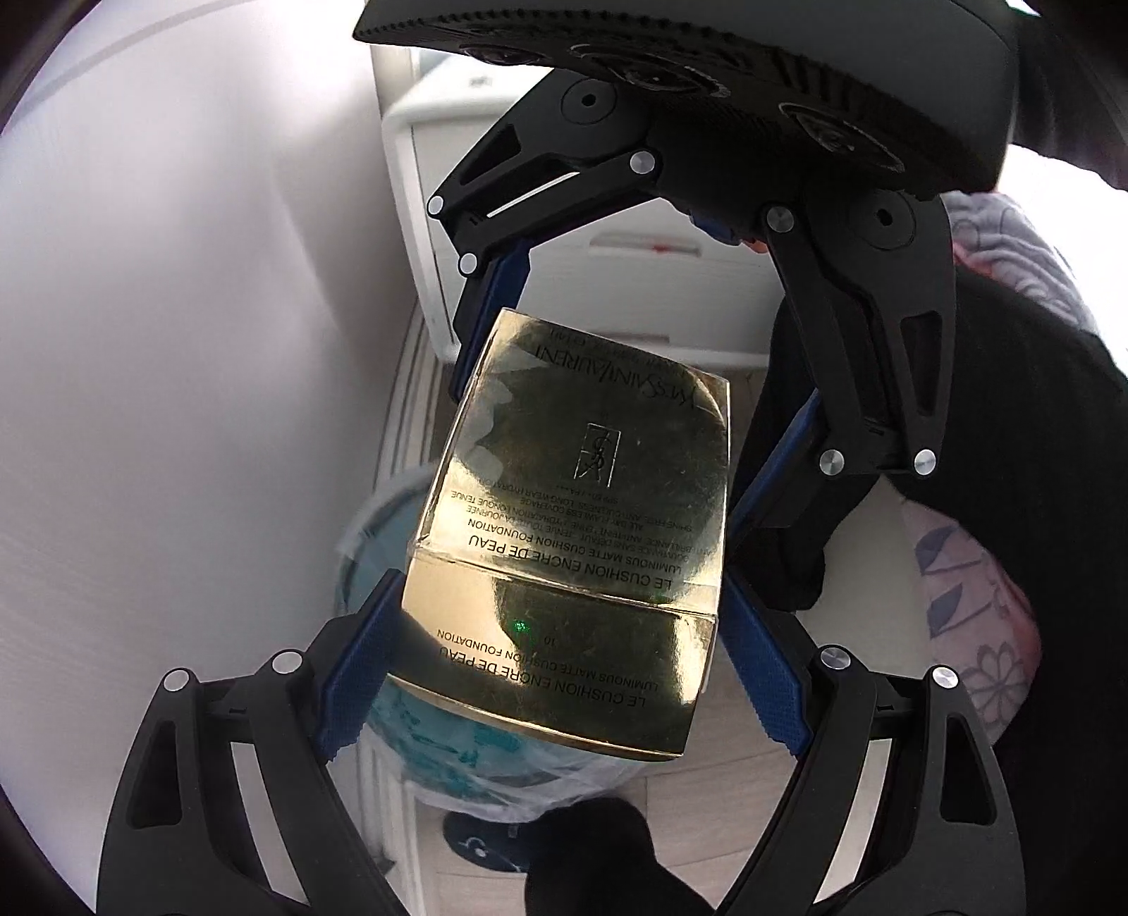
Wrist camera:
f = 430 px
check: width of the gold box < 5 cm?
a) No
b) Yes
a)
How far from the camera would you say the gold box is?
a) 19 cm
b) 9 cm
b)
